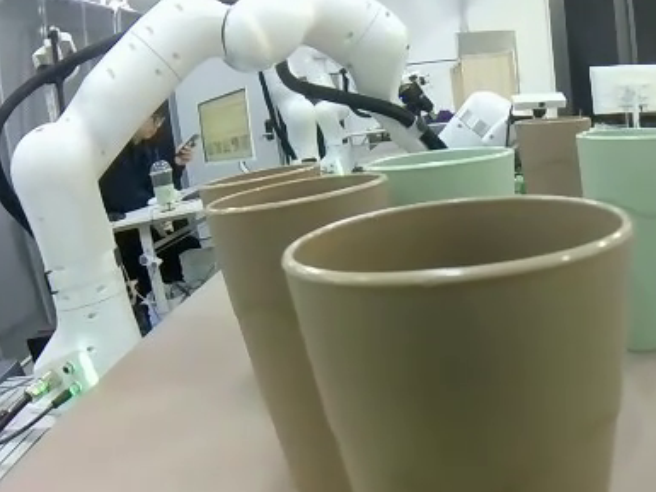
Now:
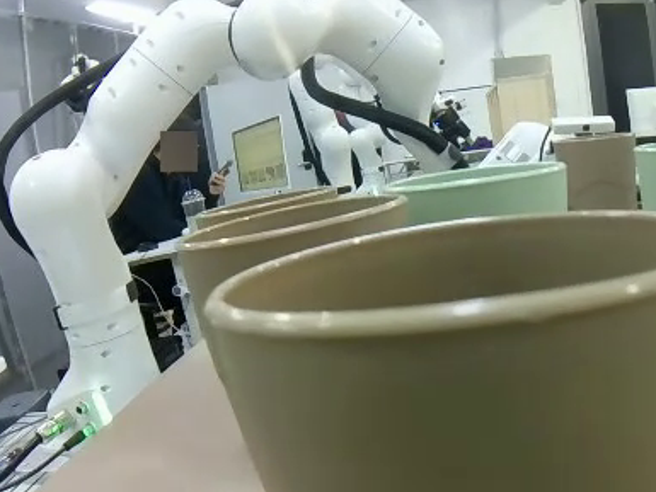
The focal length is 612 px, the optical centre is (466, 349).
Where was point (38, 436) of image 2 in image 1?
[27, 396]
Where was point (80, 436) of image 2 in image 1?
[67, 395]
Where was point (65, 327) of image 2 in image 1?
[55, 291]
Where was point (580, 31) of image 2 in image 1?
[545, 7]
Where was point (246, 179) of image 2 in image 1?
[210, 150]
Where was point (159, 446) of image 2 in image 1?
[156, 393]
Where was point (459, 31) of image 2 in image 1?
[425, 5]
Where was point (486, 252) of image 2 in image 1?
[450, 216]
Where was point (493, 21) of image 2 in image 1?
out of view
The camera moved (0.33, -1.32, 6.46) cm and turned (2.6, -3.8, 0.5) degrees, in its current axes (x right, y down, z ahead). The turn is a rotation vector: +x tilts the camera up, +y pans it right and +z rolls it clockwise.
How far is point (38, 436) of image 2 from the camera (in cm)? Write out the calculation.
In image 1: (27, 396)
Lens distortion: too large to triangulate
Estimated depth ≈ 65.1 cm
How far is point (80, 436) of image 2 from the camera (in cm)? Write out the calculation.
In image 1: (67, 395)
Lens distortion: too large to triangulate
Estimated depth ≈ 68.3 cm
